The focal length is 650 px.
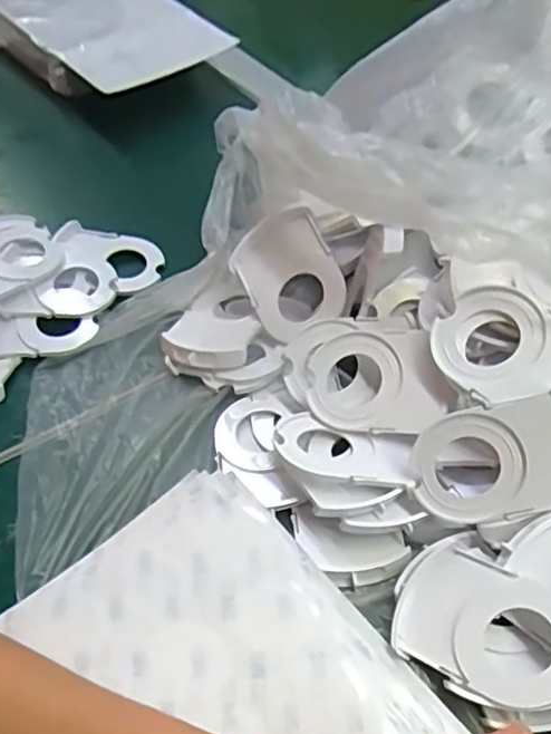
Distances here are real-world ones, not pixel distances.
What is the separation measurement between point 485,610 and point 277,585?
0.096 m

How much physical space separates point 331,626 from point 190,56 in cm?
52.5

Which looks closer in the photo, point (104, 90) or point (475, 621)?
point (475, 621)

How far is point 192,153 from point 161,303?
273mm

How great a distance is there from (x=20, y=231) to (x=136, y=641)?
1.036ft

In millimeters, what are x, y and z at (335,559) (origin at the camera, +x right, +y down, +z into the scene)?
(30, 98, 316)

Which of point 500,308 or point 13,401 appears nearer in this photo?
point 500,308

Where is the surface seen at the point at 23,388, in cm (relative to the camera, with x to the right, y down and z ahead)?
(-15.7, 1.7, 41.1)

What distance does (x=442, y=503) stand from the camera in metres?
0.314

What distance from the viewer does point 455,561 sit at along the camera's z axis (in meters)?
0.295

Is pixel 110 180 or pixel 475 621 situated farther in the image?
pixel 110 180

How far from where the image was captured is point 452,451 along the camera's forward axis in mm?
329

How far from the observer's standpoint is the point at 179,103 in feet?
2.063

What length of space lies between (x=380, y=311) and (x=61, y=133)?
14.94 inches

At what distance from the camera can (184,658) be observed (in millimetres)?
279

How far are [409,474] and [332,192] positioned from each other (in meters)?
0.152

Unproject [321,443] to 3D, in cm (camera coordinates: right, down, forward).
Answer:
(2.5, 4.5, 35.9)

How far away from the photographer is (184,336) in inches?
16.61

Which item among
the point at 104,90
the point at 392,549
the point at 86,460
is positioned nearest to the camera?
the point at 392,549

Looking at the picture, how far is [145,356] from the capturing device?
41.8 centimetres

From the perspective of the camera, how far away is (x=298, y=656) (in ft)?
0.908

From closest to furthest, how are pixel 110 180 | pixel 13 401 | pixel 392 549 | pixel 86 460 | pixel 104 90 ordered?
pixel 392 549 < pixel 86 460 < pixel 13 401 < pixel 104 90 < pixel 110 180

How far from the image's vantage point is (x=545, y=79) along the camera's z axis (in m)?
0.414
